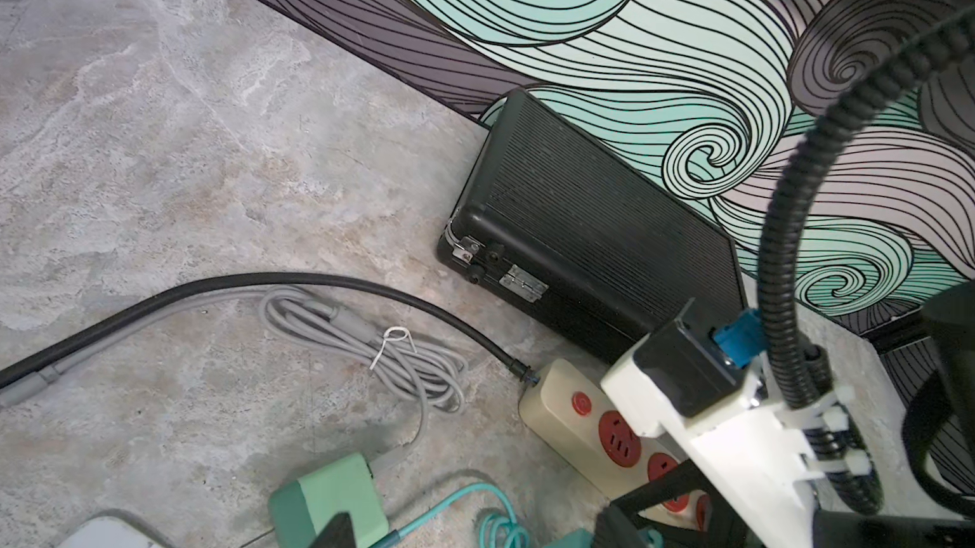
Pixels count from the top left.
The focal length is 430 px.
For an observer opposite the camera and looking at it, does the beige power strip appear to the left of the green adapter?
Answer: Yes
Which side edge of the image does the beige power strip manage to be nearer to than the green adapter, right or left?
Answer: Right
